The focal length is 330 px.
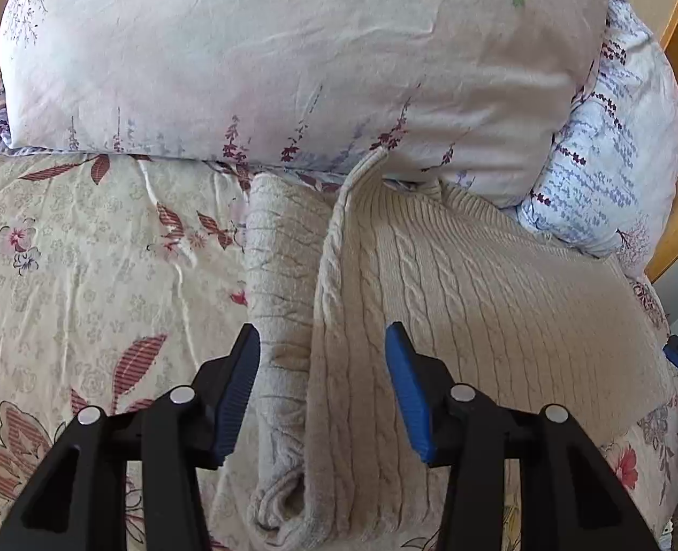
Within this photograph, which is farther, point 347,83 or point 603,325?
point 603,325

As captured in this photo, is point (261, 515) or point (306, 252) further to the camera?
point (306, 252)

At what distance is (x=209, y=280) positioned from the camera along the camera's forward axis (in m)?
0.161

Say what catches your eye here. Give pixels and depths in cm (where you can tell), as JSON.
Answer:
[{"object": "cream cable-knit sweater", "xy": [487, 288]}, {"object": "floral bedspread", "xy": [59, 277], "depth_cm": 12.6}]

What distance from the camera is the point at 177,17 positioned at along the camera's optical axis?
11.3 centimetres

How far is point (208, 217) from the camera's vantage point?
183mm

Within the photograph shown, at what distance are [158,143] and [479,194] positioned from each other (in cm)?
27.2

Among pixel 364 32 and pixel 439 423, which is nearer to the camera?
pixel 439 423

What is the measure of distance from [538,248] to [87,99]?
0.423 m

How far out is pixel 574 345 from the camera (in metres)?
0.213

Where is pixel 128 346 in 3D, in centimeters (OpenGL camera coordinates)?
(-9.5, -3.4, -12.6)

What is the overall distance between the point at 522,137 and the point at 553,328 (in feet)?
0.540

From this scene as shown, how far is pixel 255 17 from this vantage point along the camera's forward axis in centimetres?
12.3

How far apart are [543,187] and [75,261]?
43.0 centimetres

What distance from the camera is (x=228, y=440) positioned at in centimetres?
7.4

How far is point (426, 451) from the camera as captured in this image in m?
0.069

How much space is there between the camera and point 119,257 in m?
0.146

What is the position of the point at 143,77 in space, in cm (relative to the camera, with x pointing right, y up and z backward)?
(-10.7, 10.6, -13.2)
